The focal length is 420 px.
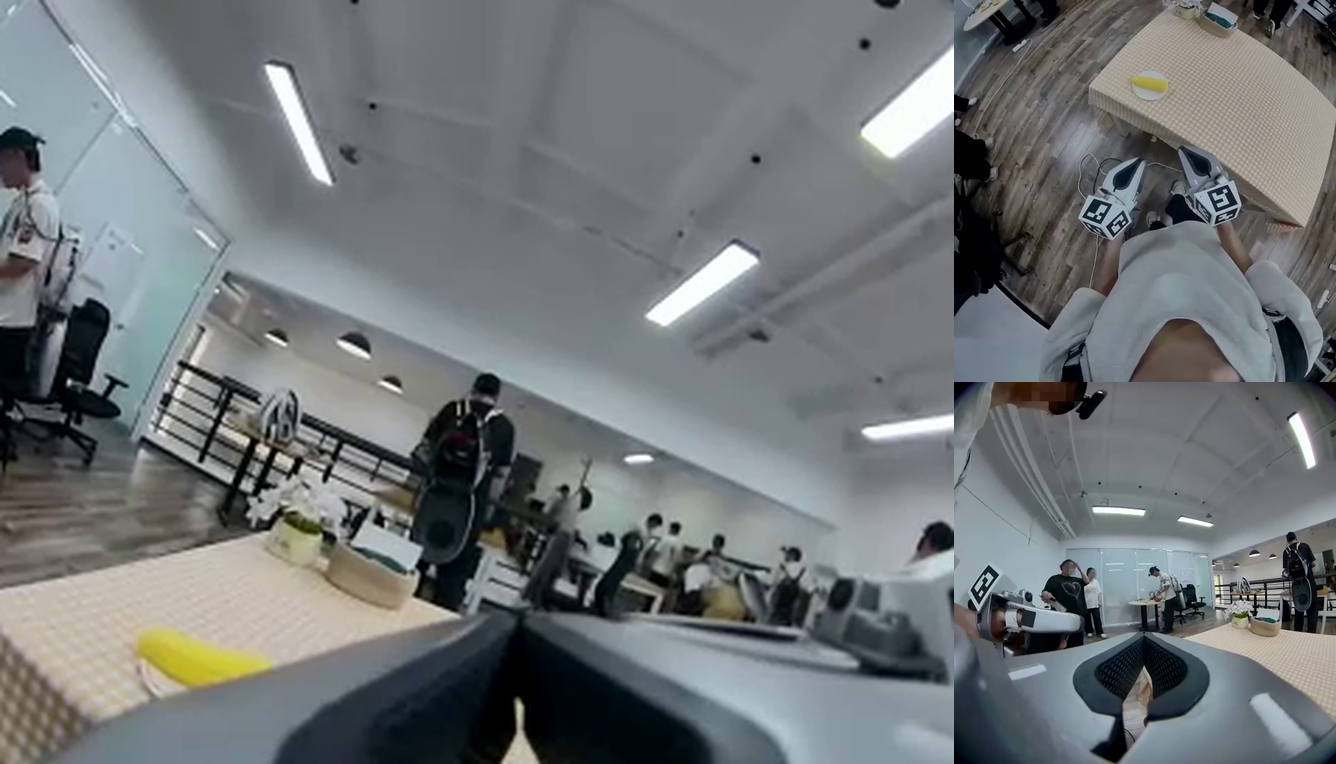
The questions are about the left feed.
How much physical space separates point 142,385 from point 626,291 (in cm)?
514.4

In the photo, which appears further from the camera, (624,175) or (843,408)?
(843,408)

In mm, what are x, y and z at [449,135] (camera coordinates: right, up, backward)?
(-257, 2203, -3522)

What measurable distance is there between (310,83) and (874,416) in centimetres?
668.1

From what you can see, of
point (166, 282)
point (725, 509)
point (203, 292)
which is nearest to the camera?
point (166, 282)

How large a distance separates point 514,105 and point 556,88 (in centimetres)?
39.0

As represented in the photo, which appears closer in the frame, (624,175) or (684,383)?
(624,175)

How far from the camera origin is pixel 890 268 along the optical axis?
2.268 meters

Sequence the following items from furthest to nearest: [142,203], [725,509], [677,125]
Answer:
[725,509] → [142,203] → [677,125]

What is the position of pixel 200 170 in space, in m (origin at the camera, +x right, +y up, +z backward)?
(-2.510, 1.927, -3.293)

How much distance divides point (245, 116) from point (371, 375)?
3.142 meters

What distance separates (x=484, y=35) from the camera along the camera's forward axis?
2.434 m

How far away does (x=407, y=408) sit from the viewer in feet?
16.932

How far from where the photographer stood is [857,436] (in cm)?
425.8

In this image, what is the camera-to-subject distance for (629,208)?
345.9cm

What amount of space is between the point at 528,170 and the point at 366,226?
76.22 inches

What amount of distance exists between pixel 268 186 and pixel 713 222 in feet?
14.968

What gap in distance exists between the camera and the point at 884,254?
222.6cm

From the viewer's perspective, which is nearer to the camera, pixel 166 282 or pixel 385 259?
pixel 166 282

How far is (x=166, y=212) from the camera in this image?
3155mm

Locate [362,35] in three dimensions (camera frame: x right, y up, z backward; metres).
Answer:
(-0.898, 2.655, -2.714)

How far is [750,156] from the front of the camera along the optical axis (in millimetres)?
2381

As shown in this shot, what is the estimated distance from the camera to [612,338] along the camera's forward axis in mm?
4413
